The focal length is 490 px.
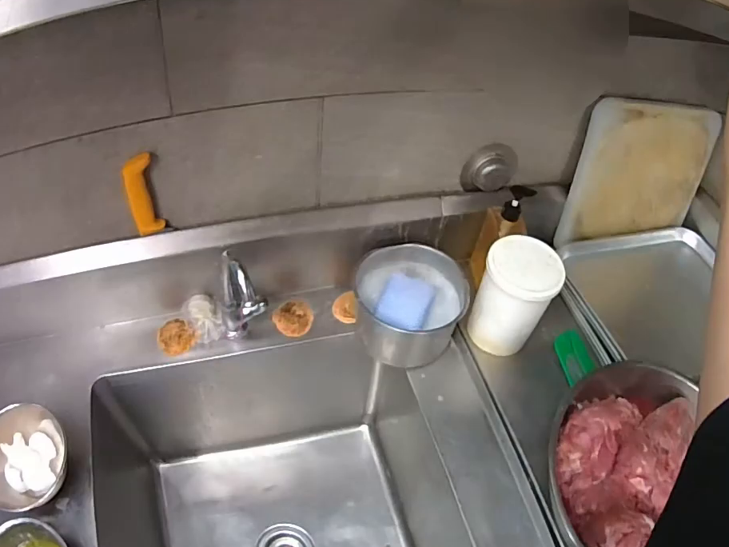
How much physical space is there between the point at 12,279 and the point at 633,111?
3.652 ft

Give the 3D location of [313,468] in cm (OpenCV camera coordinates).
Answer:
(-11.3, 42.9, 102.1)

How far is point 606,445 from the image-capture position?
55.3cm

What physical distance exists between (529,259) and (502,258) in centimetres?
4.0

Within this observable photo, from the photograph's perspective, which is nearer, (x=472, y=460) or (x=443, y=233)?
(x=472, y=460)

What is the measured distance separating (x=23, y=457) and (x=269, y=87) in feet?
2.10

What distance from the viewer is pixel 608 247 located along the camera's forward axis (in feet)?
3.10

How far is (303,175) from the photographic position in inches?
28.91

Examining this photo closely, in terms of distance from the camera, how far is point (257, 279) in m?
0.84

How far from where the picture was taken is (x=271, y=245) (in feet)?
2.71

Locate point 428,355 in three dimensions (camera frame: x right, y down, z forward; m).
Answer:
(0.102, 0.130, 0.773)

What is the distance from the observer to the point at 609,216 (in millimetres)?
974

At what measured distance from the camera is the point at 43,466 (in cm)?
57.3

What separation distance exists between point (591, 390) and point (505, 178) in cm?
40.2

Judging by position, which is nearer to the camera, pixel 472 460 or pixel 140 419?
pixel 472 460

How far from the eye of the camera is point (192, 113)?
0.59 metres

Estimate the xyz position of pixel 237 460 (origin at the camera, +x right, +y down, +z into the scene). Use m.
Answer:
(-0.289, 0.422, 1.031)

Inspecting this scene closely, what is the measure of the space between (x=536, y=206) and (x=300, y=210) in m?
0.45

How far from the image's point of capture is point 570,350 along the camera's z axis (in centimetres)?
76.5

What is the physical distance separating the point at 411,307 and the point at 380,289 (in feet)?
0.19
